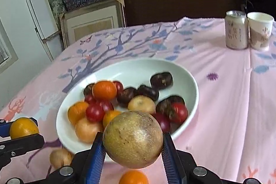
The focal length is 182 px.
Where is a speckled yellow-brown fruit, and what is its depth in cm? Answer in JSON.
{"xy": [133, 139], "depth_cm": 10.4}
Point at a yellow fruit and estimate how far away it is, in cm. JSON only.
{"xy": [60, 157], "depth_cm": 24.2}
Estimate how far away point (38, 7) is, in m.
1.31
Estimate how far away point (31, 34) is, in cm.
131.5
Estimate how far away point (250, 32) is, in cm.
37.5
